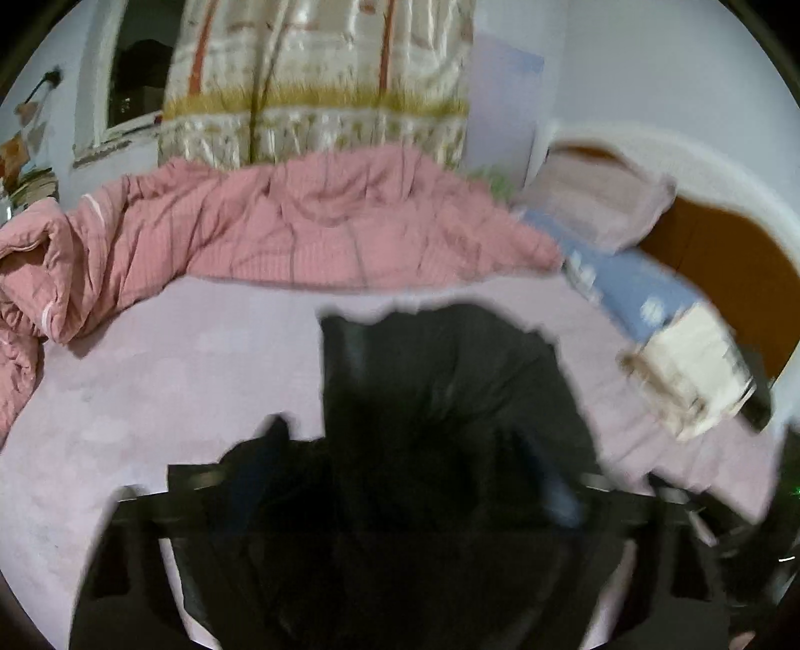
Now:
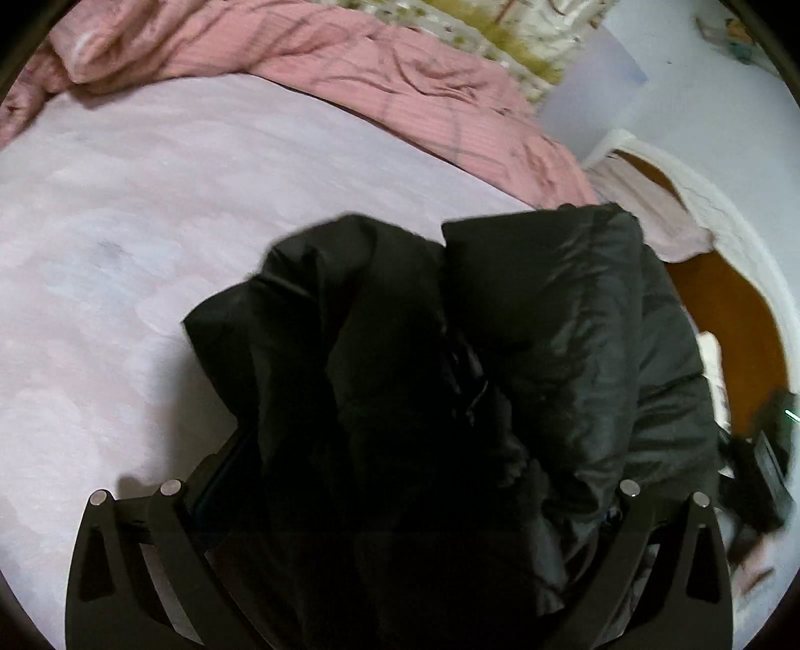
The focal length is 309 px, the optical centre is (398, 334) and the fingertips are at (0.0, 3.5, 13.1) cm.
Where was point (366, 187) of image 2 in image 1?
[286, 380]
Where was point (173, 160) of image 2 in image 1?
[153, 412]
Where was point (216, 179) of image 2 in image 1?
[182, 423]
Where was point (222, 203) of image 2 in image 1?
[191, 447]
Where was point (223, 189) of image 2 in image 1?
[188, 433]
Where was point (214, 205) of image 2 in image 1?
[186, 450]
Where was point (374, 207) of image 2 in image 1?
[290, 399]
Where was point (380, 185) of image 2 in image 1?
[295, 369]
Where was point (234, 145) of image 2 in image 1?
[187, 381]
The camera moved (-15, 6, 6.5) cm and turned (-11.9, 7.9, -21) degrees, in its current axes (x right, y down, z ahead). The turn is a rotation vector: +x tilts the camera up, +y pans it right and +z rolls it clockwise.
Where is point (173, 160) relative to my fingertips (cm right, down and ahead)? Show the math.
Match in image 1: (153, 412)
Lens distortion: too large to triangulate
Estimated depth ≈ 16.1 cm
Right of the camera ≈ -17.3 cm
Down from the camera ≈ -13.4 cm
Offset = (right, down, depth) − fingertips = (-17.3, -13.4, 16.1) − (0.0, 3.5, 13.1) = (-17.3, -16.9, 3.0) cm
Between the fingers? no
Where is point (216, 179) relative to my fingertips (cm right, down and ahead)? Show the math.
Match in image 1: (182, 423)
Lens distortion: too large to triangulate
Estimated depth ≈ 17.2 cm
Right of the camera ≈ -13.0 cm
Down from the camera ≈ -11.1 cm
Offset = (right, down, depth) − fingertips = (-13.0, -11.1, 17.2) − (0.0, 3.5, 13.1) = (-13.0, -14.6, 4.1) cm
Between the fingers? no
